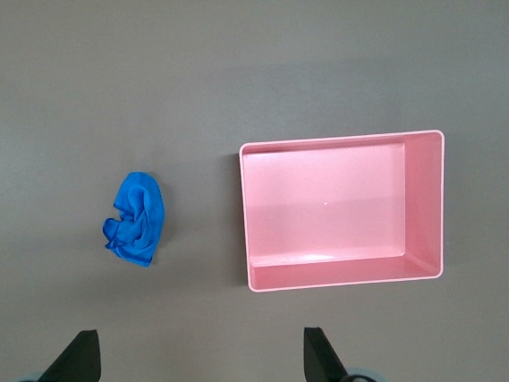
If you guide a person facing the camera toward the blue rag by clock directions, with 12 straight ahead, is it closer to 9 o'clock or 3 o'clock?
3 o'clock.
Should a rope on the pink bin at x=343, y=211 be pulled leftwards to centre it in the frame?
Yes.
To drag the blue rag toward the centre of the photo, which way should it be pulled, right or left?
Right.
